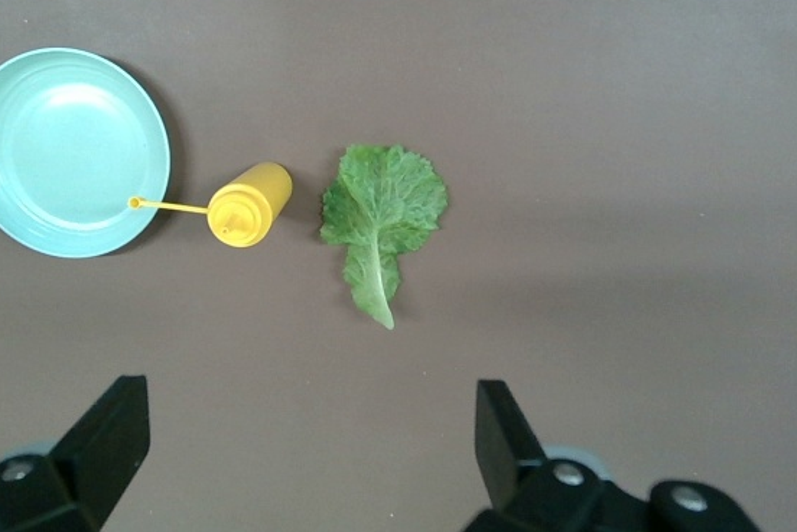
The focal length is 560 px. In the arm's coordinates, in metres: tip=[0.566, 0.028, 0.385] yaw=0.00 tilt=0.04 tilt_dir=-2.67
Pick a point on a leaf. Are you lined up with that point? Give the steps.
Leaf: pixel (383, 208)
Spot straight below the gripper: (353, 199)
Gap right in the image: about 0.028 m
Gap up in the image: about -0.009 m
Image right, in the arm's axes = (cos(yaw), sin(yaw)) = (cos(0.00), sin(0.00)) = (1.000, 0.000)
Image up, in the arm's axes = (-sin(yaw), cos(yaw)) = (0.000, 1.000)
Move = gap right * image right + gap up * image up = 0.028 * (1.000, 0.000) + (-0.009) * (0.000, 1.000) = (0.028, -0.009) m
Goal = tip + move = (0.566, 0.028) + (0.028, -0.009) = (0.594, 0.019) m
Distance to move = sqrt(0.028^2 + (-0.009)^2) = 0.029 m
Lined up (within 0.02 m)? 0.029 >= 0.02, so no
